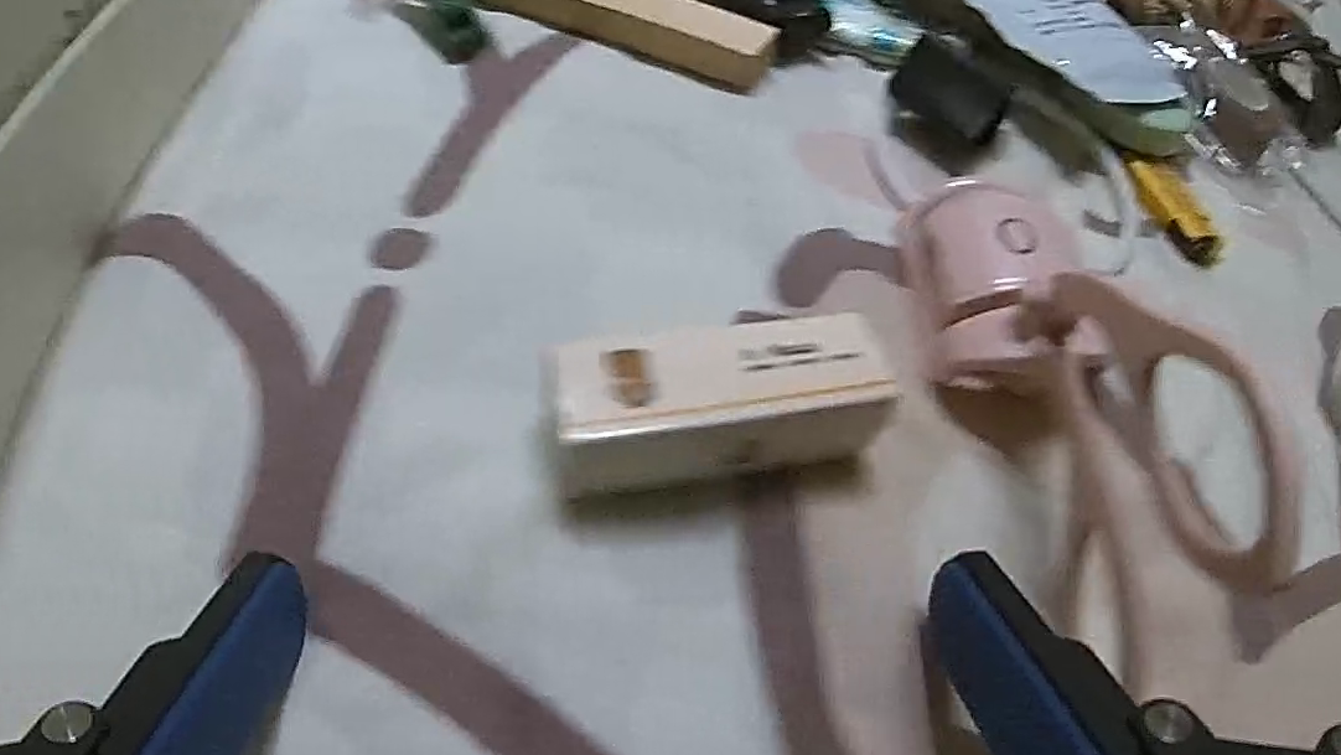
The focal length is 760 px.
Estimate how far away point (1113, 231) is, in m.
0.18
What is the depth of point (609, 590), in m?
0.11
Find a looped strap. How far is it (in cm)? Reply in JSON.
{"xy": [1119, 207], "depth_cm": 18.3}
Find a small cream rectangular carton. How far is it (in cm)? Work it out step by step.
Pixel: (716, 403)
Edges: (710, 326), (730, 476)
Apparent size = √((730 - 710)² + (476 - 326)²) = 151 px
Actual size ≈ 2.5 cm
Depth = focal length · actual size / apparent size = 760 · 2.5 / 151 = 12.6 cm
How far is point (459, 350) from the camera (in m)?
0.14
